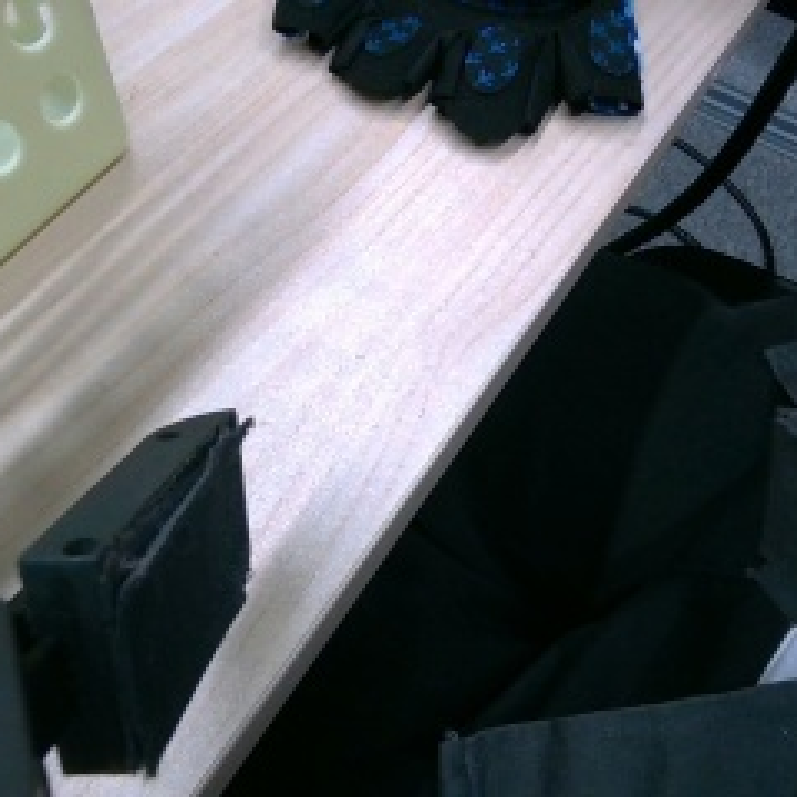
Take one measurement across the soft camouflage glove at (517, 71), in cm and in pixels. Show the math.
Physical size: about 7.1 cm
Edge pixels: (333, 71), (639, 71)
Size in pixels = 639 - 333 = 306 px
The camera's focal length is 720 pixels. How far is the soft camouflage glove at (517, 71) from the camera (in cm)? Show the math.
Depth = focal length * physical size / size in pixels = 720 * 7.1 / 306 = 16.7 cm
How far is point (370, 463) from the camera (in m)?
0.126
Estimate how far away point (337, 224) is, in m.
0.150
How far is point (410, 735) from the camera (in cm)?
19.5
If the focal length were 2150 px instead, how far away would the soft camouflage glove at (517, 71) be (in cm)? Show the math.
Depth = focal length * physical size / size in pixels = 2150 * 7.1 / 306 = 49.9 cm
